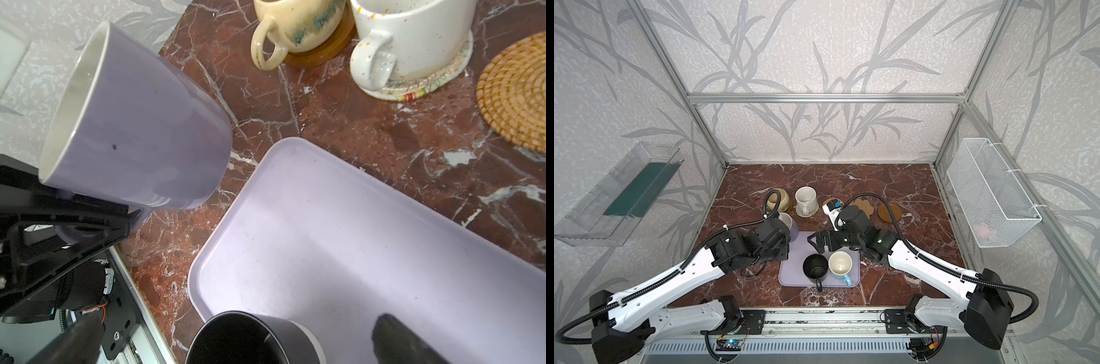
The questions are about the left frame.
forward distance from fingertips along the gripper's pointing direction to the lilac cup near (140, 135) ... 61 millimeters.
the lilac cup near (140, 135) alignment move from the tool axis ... 42 millimeters to the left, then 42 millimeters up.
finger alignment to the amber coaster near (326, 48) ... 120 millimeters to the right, then 59 millimeters up.
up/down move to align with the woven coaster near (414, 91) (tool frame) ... 29 millimeters up.
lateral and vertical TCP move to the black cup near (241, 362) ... 10 millimeters to the right, then 168 millimeters down.
